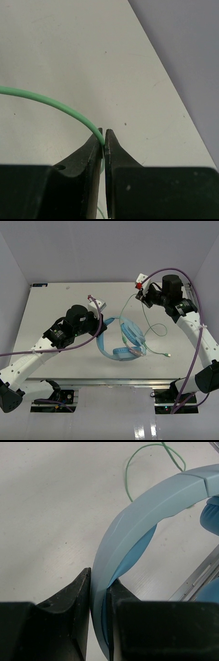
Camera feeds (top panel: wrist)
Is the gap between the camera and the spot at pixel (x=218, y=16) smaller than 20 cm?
No.
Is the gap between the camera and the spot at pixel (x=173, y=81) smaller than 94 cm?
Yes.
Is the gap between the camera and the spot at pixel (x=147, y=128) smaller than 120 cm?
Yes.
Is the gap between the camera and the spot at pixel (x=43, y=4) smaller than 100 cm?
Yes.
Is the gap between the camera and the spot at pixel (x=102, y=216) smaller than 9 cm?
Yes.
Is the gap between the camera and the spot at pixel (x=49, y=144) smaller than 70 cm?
Yes.
